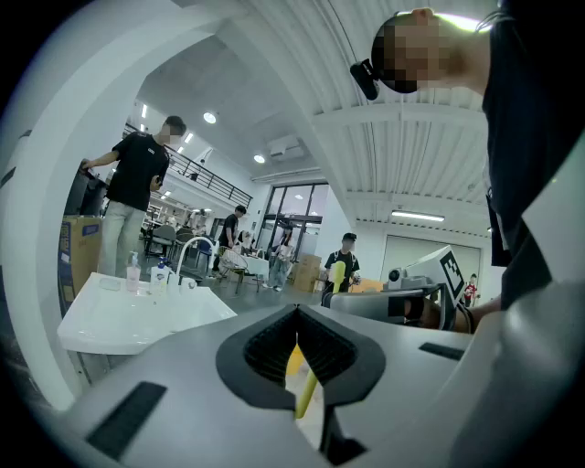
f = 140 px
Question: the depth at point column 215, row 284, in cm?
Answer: 218.7

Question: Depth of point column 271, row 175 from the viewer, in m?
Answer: 6.377

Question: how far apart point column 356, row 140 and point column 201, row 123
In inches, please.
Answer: 232.3

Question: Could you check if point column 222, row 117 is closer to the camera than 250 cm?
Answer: no

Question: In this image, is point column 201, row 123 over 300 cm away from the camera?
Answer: yes

